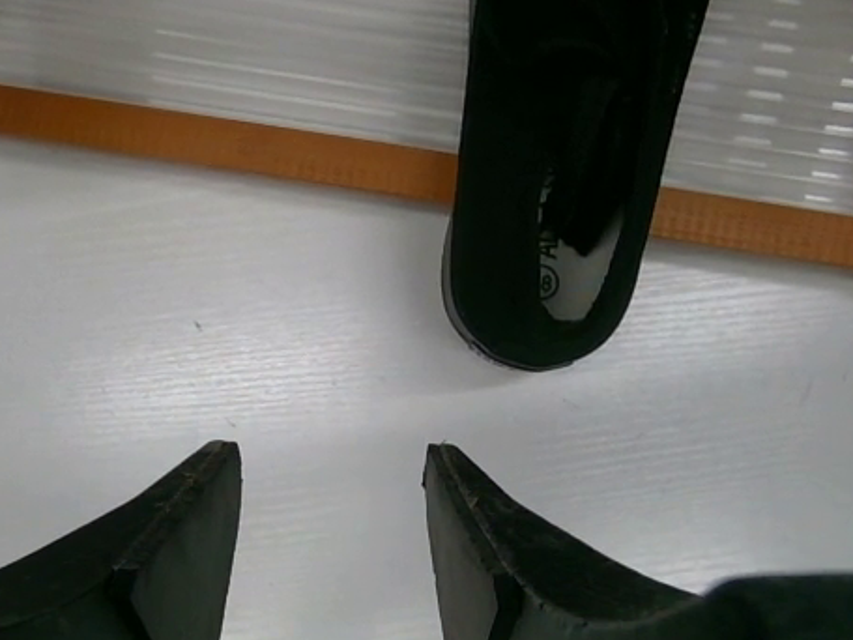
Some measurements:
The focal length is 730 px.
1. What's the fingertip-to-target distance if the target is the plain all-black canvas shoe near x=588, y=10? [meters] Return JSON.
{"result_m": 0.159}
